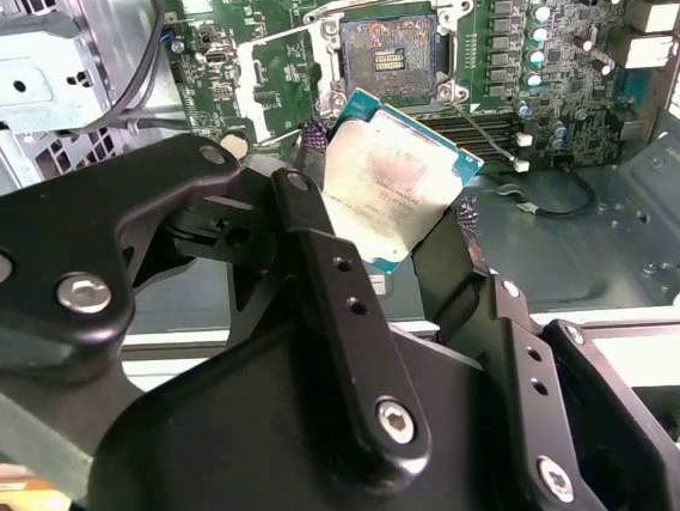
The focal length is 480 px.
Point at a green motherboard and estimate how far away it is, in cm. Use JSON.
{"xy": [485, 29], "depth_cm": 29.1}
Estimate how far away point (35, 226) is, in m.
0.070
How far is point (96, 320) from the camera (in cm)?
6.2
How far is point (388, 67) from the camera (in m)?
0.305
